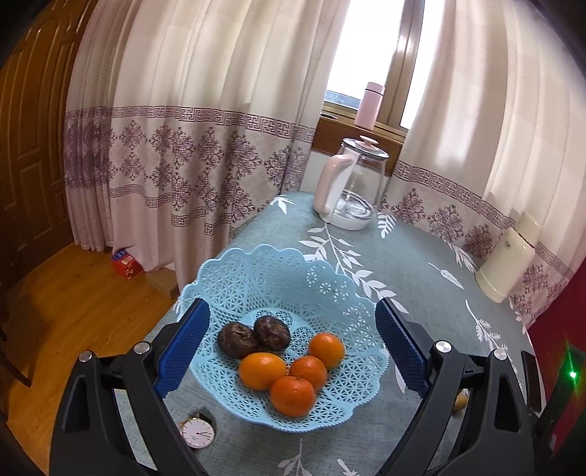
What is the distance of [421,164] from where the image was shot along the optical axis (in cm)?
56.8

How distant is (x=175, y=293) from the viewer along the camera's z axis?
1.056m

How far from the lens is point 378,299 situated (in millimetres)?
341

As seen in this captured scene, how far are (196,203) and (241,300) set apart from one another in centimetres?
67.1

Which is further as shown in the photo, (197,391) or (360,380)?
(360,380)

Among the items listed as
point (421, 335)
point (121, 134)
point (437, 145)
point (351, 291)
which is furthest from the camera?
point (121, 134)

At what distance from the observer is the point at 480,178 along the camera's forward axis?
1.647 ft

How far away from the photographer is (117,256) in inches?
41.24

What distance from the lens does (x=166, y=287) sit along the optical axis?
3.397ft

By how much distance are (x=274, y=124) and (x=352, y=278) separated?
0.502m

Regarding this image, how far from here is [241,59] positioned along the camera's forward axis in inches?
20.37

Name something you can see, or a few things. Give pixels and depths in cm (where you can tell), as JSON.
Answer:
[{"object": "blue basket", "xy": [278, 278], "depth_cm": 29.3}, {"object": "watch", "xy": [197, 432]}]

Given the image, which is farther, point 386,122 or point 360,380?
point 386,122

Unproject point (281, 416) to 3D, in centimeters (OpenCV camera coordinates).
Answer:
(-0.8, 14.7, 14.6)

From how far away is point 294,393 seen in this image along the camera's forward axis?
0.491 feet

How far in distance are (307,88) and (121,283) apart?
51.35 inches

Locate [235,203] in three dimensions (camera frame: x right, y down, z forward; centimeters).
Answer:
(-19.4, -13.1, 77.3)

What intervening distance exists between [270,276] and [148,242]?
1.028 meters
